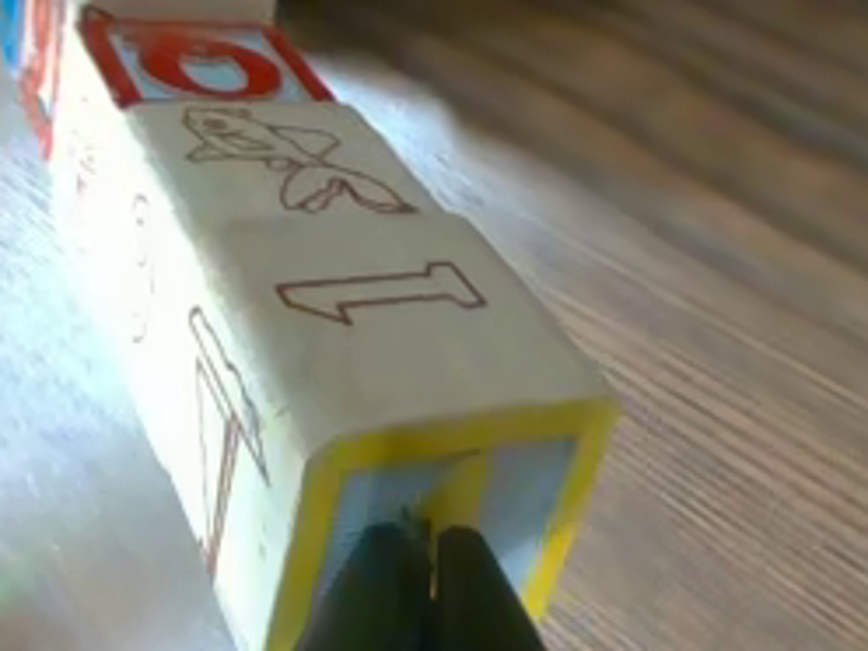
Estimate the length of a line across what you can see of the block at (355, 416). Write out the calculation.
True size ≈ 4.1 cm
Endpoints: (167, 467), (583, 356)
Size in pixels = √((583 - 167)² + (467 - 356)²) = 431 px
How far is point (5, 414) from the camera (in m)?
0.296
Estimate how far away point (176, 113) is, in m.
0.133
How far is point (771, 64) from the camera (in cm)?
14.1
